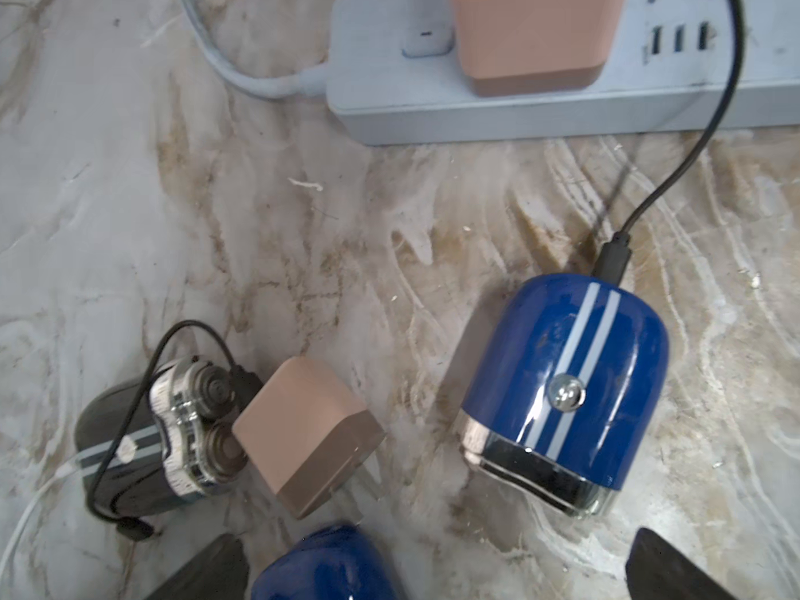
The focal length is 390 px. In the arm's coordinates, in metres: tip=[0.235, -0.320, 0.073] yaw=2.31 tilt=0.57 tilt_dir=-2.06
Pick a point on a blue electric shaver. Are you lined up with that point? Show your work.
Blue electric shaver: pixel (563, 396)
Going straight down, the gripper lands at: (468, 478)
Offset right in the image ~ 0.033 m
Offset up in the image ~ 0.033 m
Image right, in the arm's axes = (cos(yaw), sin(yaw)) = (cos(2.31), sin(2.31)) = (-0.674, 0.739)
Image up, in the arm's axes = (-sin(yaw), cos(yaw)) = (-0.739, -0.674)
Move = offset right * image right + offset up * image up = 0.033 * (-0.674, 0.739) + 0.033 * (-0.739, -0.674) = (-0.047, 0.002) m
Goal = tip + move = (0.235, -0.320) + (-0.047, 0.002) = (0.188, -0.318) m
Length of the move = sqrt((-0.047)**2 + 0.002**2) = 0.047 m
Lined up (within 0.02 m)? 0.047 >= 0.02, so no
